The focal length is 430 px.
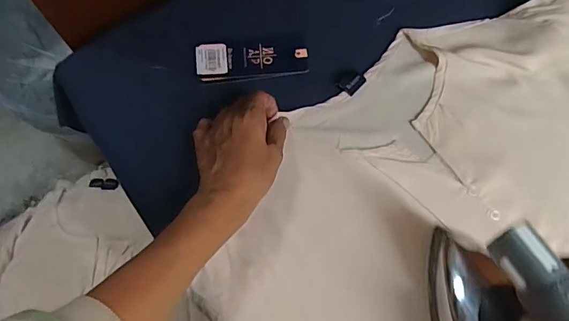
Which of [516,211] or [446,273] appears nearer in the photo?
[446,273]

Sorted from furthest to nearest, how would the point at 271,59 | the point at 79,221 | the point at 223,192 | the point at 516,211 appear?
1. the point at 79,221
2. the point at 271,59
3. the point at 516,211
4. the point at 223,192

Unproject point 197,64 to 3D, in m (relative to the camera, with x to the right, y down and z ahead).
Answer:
(-0.092, -0.102, 0.456)

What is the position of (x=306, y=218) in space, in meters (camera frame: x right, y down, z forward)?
(0.021, 0.056, 0.412)

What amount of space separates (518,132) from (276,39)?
27.4 centimetres

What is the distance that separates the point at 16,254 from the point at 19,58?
2.234 ft

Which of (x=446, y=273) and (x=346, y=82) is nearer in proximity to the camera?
(x=446, y=273)

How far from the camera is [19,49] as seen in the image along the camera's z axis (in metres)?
1.16

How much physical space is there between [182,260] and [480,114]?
334mm

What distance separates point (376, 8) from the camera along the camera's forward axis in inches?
18.75

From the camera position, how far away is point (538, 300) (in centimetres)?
27.5

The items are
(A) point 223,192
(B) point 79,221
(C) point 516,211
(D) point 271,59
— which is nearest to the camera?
(A) point 223,192

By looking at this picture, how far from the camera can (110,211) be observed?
0.72 meters

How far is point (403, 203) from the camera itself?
41.6 centimetres

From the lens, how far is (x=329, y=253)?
0.40 m

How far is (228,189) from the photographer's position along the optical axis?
353 mm

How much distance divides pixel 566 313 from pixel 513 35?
1.011 feet

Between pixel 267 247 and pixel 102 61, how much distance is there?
272 mm

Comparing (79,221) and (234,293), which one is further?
(79,221)

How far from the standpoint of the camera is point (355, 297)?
39.1 centimetres

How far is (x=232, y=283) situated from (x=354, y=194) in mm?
143

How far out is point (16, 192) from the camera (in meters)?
1.32

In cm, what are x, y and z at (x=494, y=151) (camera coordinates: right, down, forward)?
(21.5, -0.9, 43.8)
